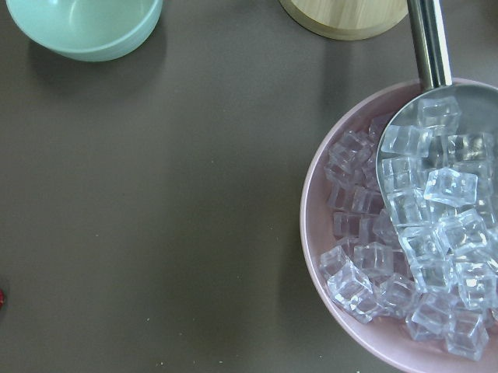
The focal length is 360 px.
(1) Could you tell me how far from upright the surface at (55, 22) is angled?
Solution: 32°
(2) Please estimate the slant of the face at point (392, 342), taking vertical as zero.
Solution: 13°
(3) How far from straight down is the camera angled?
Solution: 7°
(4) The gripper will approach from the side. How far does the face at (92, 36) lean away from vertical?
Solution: 84°
